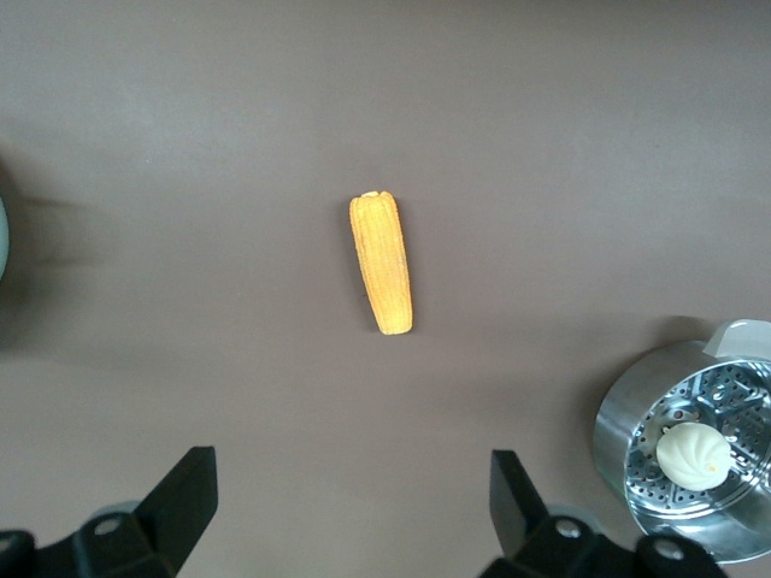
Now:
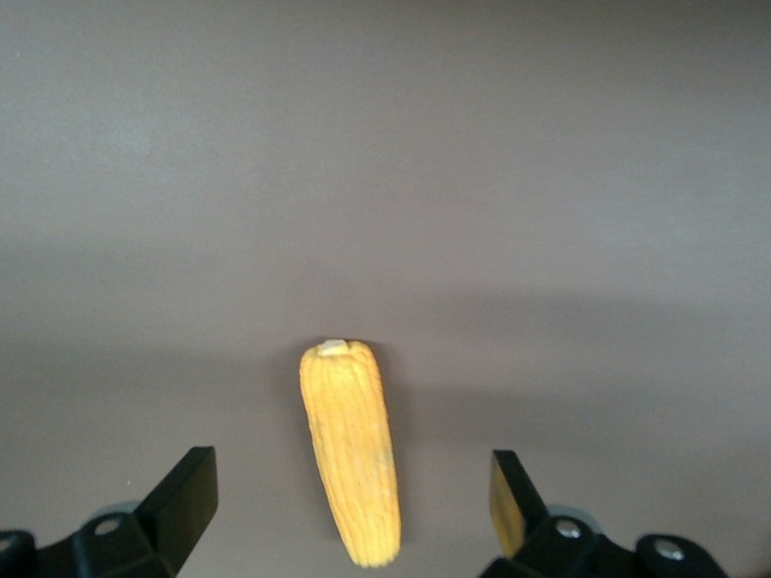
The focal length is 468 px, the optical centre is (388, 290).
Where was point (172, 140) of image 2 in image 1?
[269, 69]
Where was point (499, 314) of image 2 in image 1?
[471, 178]
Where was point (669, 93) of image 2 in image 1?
[574, 35]
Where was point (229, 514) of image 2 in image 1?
[303, 312]
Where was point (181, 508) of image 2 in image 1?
on the gripper
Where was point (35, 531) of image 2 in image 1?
[183, 324]
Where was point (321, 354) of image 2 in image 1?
[363, 196]
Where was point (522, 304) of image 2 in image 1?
[485, 171]
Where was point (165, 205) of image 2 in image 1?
[264, 110]
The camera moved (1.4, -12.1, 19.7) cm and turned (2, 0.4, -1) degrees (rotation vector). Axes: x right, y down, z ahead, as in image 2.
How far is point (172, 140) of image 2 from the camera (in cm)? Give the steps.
In image 1: (269, 69)
Lens distortion: small
With the camera's turn undone = (269, 69) rotated by (-2, -0.4, 1) degrees = (271, 86)
Disparity in x = 271 - 172 = 99 px
Pixels from centre = 271 - 388 = -117 px
Depth = (focal length * move right - pixels from centre * move ahead) / disparity = (468 * 1.4 - (-117) * 19.7) / 99 = (655.2 - (-2304.9)) / 99 = 2960.1 / 99 = 29.9 cm
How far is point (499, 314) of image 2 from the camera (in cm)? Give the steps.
In image 1: (471, 178)
Lens distortion: small
With the camera's turn undone = (471, 178) rotated by (-2, -0.4, 1) degrees = (469, 197)
Disparity in y = 197 - 314 = -117 px
Pixels from centre = 197 - 290 = -93 px
Depth = (focal length * move down - pixels from centre * move ahead) / disparity = (468 * (-12.1) - (-93) * 19.7) / (-117) = (-5662.8 - (-1832.1)) / (-117) = -3830.7 / (-117) = 32.7 cm
